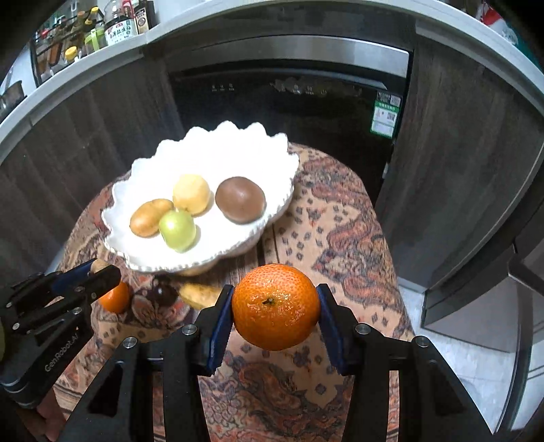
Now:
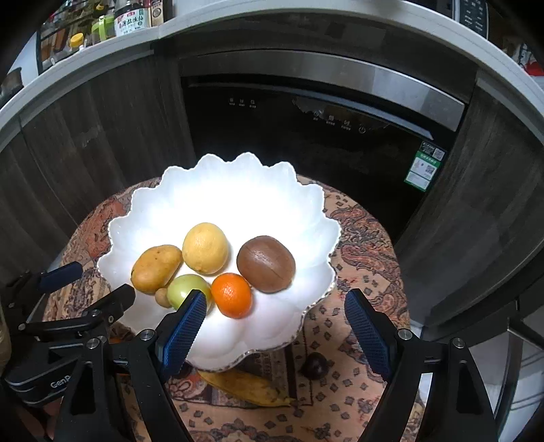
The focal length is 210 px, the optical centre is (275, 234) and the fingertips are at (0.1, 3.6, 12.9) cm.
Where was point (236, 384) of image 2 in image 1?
[211, 296]
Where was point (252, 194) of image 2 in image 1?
[230, 152]
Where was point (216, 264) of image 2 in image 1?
[198, 202]
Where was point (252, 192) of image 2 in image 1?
[231, 150]
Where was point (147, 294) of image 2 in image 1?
[143, 238]
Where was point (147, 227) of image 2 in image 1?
[143, 186]
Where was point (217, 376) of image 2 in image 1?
[195, 291]
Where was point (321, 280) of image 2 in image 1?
[284, 199]
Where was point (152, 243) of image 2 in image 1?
[148, 200]
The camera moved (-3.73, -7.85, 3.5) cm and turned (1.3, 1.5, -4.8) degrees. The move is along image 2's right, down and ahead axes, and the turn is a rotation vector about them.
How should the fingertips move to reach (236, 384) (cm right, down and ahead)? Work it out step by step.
In image 1: (211, 296)
Lens distortion: too large to triangulate
Estimated depth ~ 15.6 cm
Right of the camera ~ -3.6 cm
Down from the camera ~ 13.9 cm
From the fingertips = (right, down, depth) - fingertips = (-3.6, 13.9, 15.6) - (0.1, 3.6, 12.9) = (-3.7, 10.3, 2.7) cm
Would the fingertips close on that exact spot? no
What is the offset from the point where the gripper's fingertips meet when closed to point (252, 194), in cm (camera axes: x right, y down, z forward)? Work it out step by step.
In image 1: (230, 152)
Lens distortion: too large to triangulate
Estimated depth ~ 29.7 cm
Right of the camera = (x - centre x) * depth / focal length = (252 - 275) * 29.7 / 210 = -3.3 cm
Down from the camera = (y - centre y) * depth / focal length = (194 - 234) * 29.7 / 210 = -5.7 cm
From the fingertips = (right, down, depth) - fingertips = (-3.3, -5.7, 29.7) - (0.1, 3.6, 12.9) = (-3.4, -9.3, 16.8) cm
Would the fingertips close on that exact spot? no
